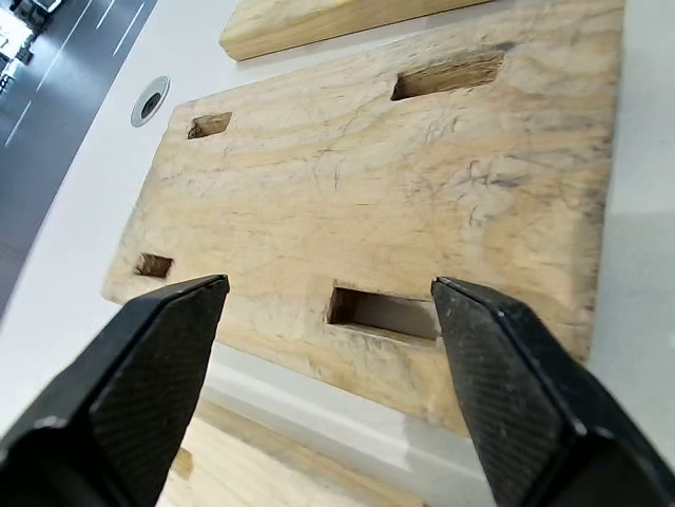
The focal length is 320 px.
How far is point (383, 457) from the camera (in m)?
0.114
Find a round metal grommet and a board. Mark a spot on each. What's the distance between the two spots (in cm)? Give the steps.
Round metal grommet: pixel (153, 95), depth ≈ 31.8 cm
Board: pixel (446, 152), depth ≈ 10.7 cm
Gap in the image plane ≈ 25.6 cm
Depth gap = 31.8 - 10.7 = 21.1 cm
Straight-line distance = sqrt(gap in the image plane^2 + depth gap^2) = sqrt(25.6^2 + 21.1^2) = 33.2 cm
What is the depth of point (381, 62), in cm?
13.2
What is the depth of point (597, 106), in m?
0.087
